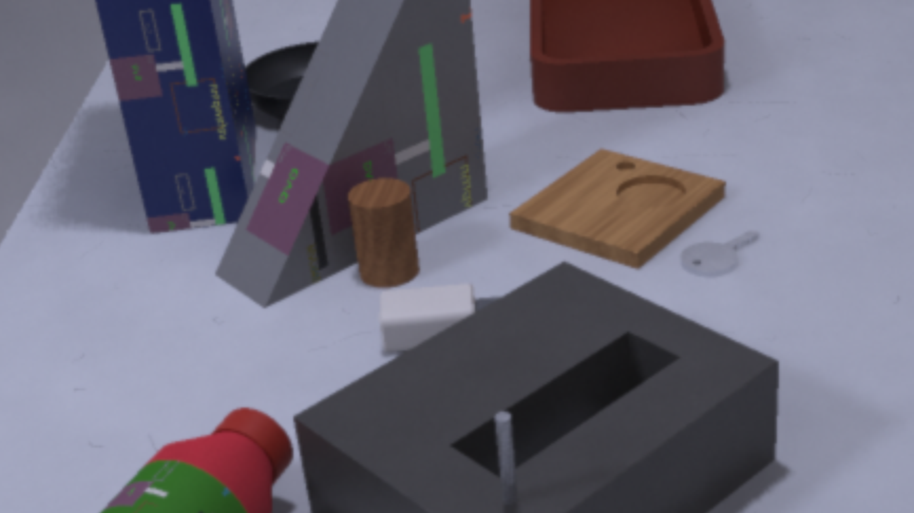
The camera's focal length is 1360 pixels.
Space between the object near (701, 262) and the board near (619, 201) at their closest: 1.2 cm
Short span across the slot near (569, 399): 2.6 cm
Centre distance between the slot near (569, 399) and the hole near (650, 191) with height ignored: 22.2 cm
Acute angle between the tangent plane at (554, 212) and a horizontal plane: 1 deg
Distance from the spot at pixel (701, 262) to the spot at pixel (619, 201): 6.3 cm
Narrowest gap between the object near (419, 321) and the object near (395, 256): 3.0 cm
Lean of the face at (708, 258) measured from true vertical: 89 deg
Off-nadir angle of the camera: 59 deg
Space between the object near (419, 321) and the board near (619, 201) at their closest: 6.5 cm
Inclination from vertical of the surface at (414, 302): 89 deg
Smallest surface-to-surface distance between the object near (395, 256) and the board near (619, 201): 5.3 cm
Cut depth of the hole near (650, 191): 0.5 cm
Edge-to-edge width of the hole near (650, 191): 3.5 cm
